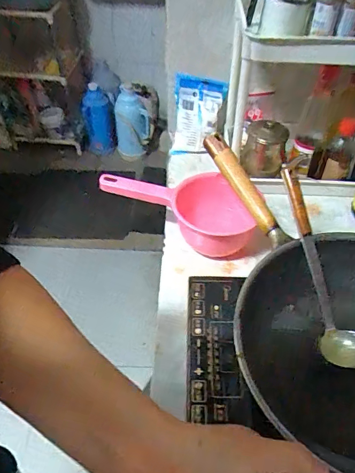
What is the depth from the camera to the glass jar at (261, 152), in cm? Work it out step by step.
Edges: (264, 120), (264, 178)
Physical size across the line of sight: about 12.0 cm
Size in pixels = 178 - 120 = 58 px
Focal length: about 390 px
Depth = focal length * physical size / size in pixels = 390 * 12.0 / 58 = 80.7 cm
